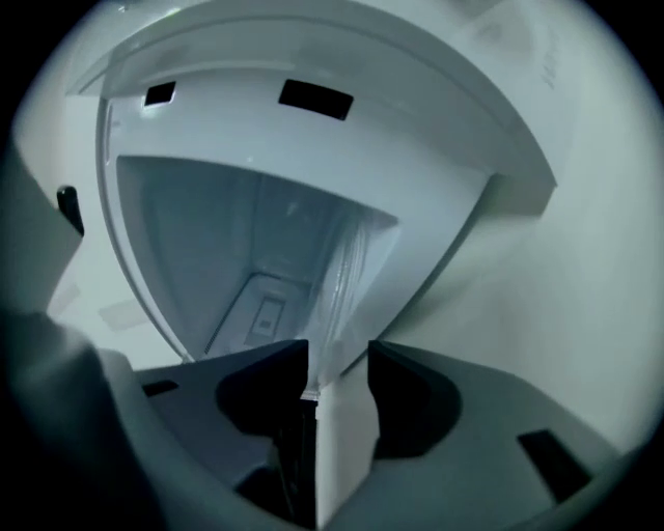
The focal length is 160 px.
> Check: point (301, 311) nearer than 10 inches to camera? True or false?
False
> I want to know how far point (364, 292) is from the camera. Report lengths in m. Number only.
0.088
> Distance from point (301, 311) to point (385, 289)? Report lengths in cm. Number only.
30.6
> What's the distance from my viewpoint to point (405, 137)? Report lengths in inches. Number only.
1.6
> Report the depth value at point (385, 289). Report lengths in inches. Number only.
3.3
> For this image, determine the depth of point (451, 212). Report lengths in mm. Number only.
57
